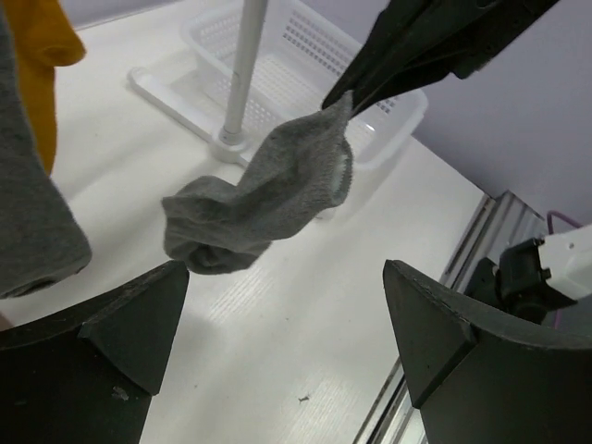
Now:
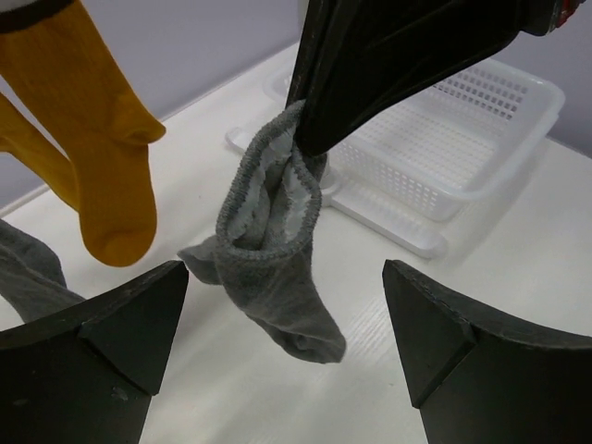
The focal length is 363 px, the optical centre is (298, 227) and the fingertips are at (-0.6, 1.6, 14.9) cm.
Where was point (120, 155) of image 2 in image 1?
[28, 72]
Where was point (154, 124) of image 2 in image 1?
[76, 44]
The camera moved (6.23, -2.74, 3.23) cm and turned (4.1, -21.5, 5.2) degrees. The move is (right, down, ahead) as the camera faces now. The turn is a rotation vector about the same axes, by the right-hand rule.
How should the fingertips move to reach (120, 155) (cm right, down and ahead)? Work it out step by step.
Match in image 1: (28, 72)
Lens distortion: small
Corrected for the turn = (28, 72) rotated by (-4.1, 21.5, -5.2) degrees = (194, 140)
Parallax in x = 194 − 120 = 74 px
Pixels from centre = 194 − 298 = -104 px
Depth = (focal length × move right − pixels from centre × move ahead) ÷ parallax = (363 × 6.23 − (-104) × 3.23) ÷ 74 = (2261.49 − (-335.92)) ÷ 74 = 2597.41 ÷ 74 = 35.1 cm
Right of the camera ≈ -17.4 cm
Down from the camera ≈ -7.0 cm
From the fingertips = (right, down, depth) − fingertips = (-17.4, -7.0, 35.1) − (-0.6, 1.6, 14.9) = (-16.8, -8.6, 20.2) cm
Would the fingertips close on that exact spot? no
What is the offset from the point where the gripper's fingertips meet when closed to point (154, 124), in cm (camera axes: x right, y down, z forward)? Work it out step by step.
Match in image 1: (76, 44)
Lens distortion: small
Corrected for the turn = (76, 44) rotated by (-4.1, 21.5, -5.2) degrees = (226, 110)
Parallax in x = 226 − 154 = 72 px
Pixels from centre = 226 − 298 = -72 px
Depth = (focal length × move right − pixels from centre × move ahead) ÷ parallax = (363 × 6.23 − (-72) × 3.23) ÷ 72 = (2261.49 − (-232.56)) ÷ 72 = 2494.05 ÷ 72 = 34.6 cm
Right of the camera ≈ -13.9 cm
Down from the camera ≈ -9.9 cm
From the fingertips = (right, down, depth) − fingertips = (-13.9, -9.9, 34.6) − (-0.6, 1.6, 14.9) = (-13.3, -11.5, 19.7) cm
Would the fingertips close on that exact spot? no
